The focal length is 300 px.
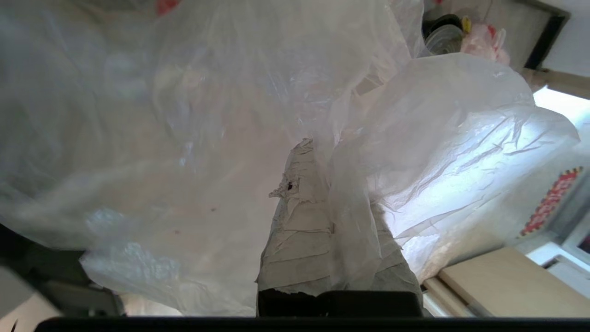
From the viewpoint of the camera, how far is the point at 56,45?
17.23 inches

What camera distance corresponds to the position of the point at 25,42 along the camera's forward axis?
1.372 ft

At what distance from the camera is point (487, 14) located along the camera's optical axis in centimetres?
85.6

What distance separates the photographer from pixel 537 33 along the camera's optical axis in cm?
101.4

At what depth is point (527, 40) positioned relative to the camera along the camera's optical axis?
1.01 metres

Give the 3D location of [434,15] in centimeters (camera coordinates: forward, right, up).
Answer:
(76.9, 35.9, 39.7)

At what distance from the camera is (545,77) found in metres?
1.08

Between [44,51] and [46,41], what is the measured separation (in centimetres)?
1.5

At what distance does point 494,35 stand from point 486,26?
3.6 centimetres

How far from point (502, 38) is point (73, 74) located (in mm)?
1084

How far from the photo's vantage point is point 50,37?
0.43 m

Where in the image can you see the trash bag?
(193, 139)

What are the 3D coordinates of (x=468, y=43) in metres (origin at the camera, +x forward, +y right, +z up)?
(0.803, 0.466, 0.338)

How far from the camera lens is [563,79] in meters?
1.05
